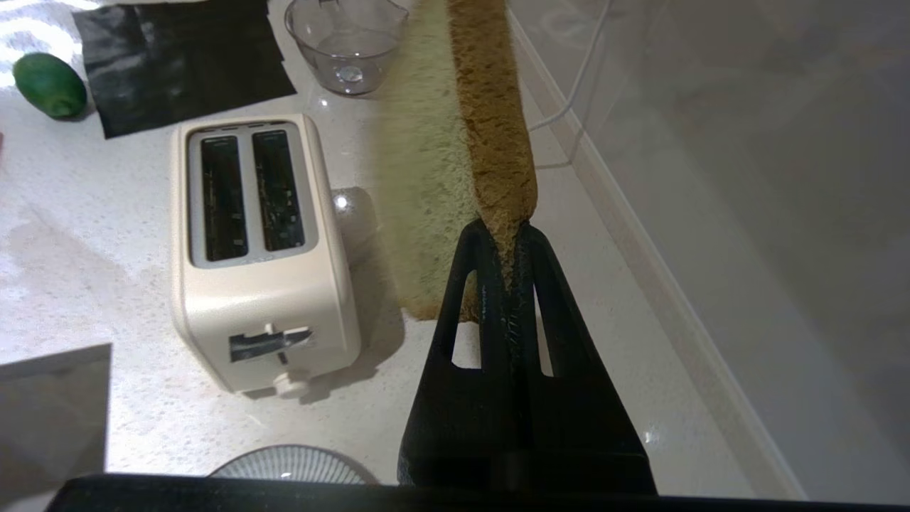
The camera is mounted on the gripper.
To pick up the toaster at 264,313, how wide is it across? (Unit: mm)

125 mm

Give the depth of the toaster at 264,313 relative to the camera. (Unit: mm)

336 mm

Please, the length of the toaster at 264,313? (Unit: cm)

25.1 cm

